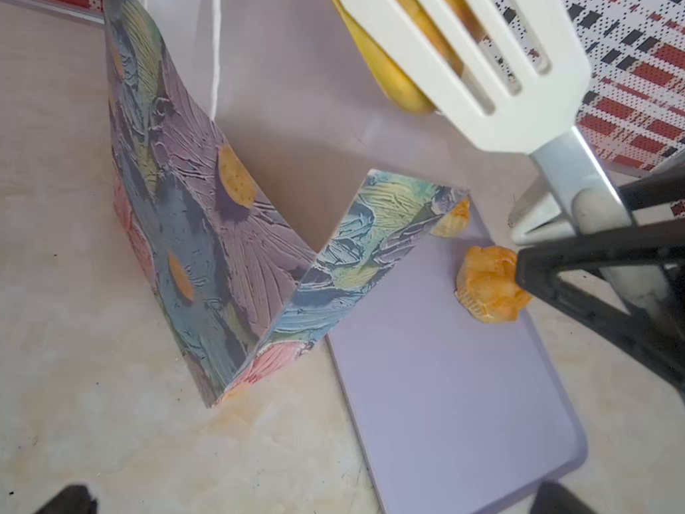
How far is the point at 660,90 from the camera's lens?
74.6cm

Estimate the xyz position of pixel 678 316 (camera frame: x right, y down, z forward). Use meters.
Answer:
(0.119, 0.020, 0.169)

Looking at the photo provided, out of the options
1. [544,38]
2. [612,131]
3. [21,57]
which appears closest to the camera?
[544,38]

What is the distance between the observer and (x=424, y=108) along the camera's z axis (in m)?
0.17

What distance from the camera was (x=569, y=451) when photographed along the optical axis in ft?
1.69

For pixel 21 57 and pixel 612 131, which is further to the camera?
pixel 612 131

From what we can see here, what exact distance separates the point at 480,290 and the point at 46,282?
438 millimetres

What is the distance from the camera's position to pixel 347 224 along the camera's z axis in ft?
0.72

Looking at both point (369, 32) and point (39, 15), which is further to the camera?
point (39, 15)

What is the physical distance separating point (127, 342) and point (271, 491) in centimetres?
17.4

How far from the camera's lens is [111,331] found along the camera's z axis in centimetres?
38.1

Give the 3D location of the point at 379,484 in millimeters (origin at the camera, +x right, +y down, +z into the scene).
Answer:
(33, 195, 417)

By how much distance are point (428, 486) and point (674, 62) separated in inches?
26.86

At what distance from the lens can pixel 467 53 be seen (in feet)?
0.49

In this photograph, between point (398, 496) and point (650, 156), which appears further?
point (650, 156)

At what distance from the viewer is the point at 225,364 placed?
0.990ft

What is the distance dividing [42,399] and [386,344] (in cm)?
31.8

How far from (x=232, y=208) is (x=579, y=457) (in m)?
0.50

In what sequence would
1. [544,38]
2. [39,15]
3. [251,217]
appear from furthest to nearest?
1. [39,15]
2. [251,217]
3. [544,38]

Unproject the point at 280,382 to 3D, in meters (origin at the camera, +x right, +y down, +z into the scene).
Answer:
(-0.060, 0.111, 0.422)

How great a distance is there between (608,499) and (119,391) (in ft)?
1.70

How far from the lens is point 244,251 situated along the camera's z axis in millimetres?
211

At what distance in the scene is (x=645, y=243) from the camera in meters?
0.15
